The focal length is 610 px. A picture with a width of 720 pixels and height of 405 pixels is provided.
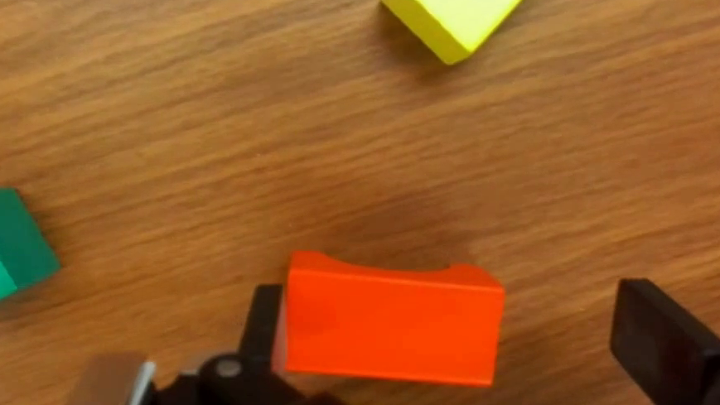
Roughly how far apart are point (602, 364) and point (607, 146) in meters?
0.07

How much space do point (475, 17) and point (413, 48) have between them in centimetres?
3.2

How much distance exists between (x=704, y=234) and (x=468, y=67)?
3.67 inches

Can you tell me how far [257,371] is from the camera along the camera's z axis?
0.11 metres

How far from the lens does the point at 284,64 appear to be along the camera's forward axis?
0.19 meters

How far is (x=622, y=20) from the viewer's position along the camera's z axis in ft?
0.62

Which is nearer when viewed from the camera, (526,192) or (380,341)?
(380,341)

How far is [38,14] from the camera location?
182mm

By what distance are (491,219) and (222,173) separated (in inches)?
3.37

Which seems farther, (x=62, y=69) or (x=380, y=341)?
(x=62, y=69)

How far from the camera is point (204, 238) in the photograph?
0.625 ft

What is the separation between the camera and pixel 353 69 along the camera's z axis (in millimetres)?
187

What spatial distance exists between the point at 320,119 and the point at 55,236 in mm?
90

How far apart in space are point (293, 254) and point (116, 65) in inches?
3.06

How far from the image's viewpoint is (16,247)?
0.17m

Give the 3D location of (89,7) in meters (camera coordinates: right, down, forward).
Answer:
(-0.080, -0.058, 0.183)

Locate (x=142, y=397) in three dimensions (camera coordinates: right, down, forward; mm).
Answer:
(-37, 33, 102)

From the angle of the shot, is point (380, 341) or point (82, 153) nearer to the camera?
point (380, 341)

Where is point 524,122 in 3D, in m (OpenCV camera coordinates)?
(0.051, -0.024, 0.191)

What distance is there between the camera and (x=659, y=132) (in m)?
0.19

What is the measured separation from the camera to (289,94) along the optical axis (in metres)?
0.19
